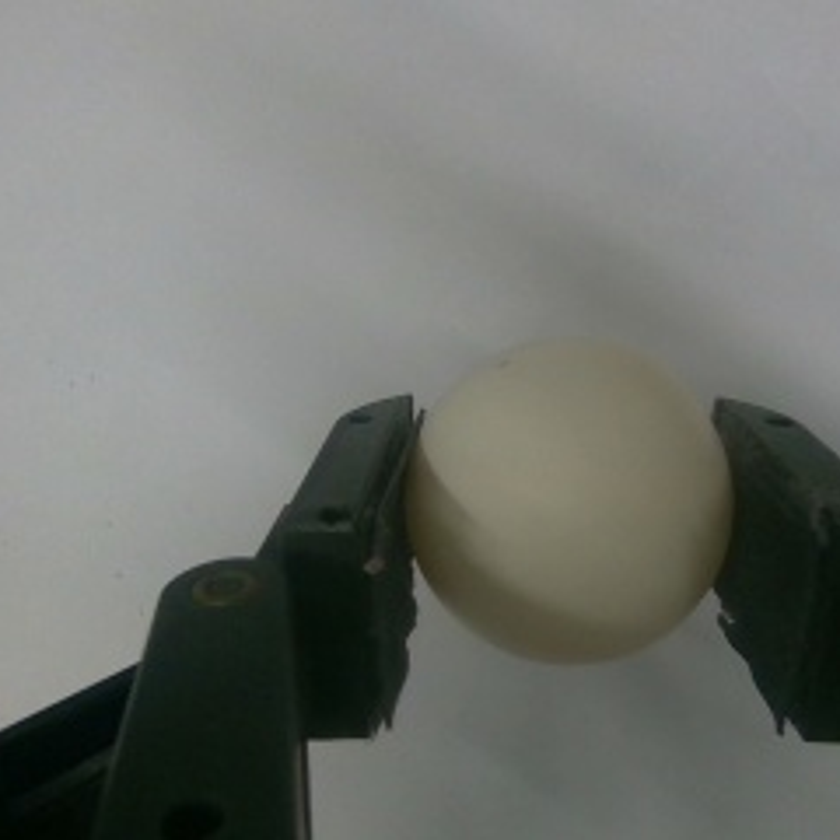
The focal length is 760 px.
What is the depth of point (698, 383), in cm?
16.0
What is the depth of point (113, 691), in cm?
6.7
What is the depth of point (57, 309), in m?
0.160
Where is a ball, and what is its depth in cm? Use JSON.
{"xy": [572, 488], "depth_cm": 8.2}
